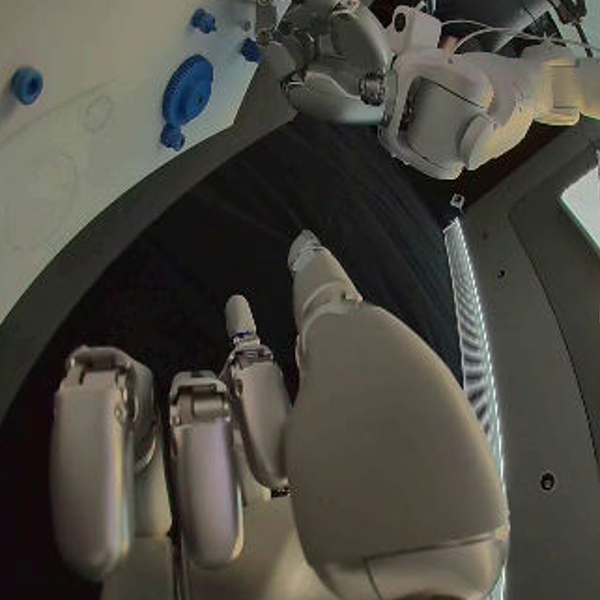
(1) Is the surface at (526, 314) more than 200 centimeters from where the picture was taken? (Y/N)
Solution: N
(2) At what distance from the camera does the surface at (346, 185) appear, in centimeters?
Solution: 148.0 centimeters
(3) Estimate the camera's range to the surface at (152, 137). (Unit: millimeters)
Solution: 215 millimeters
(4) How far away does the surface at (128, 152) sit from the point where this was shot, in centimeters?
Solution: 19.3 centimeters
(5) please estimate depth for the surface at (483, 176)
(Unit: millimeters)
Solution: 2154 millimeters
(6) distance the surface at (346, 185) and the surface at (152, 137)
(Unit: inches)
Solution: 55.1 inches
